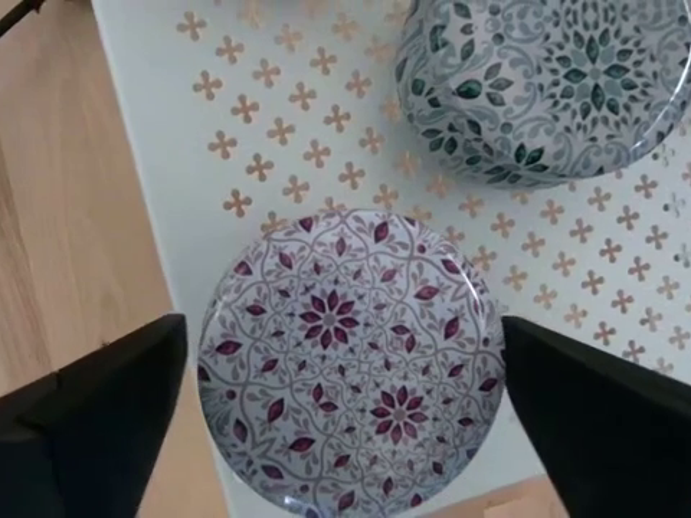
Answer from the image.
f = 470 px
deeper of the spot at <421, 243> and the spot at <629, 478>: the spot at <421, 243>
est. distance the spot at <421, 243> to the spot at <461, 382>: 0.031 meters
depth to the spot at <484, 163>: 0.107 meters
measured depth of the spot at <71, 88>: 0.248 meters
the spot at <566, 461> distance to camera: 0.087 meters
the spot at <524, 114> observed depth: 0.096 meters
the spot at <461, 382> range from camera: 0.102 meters
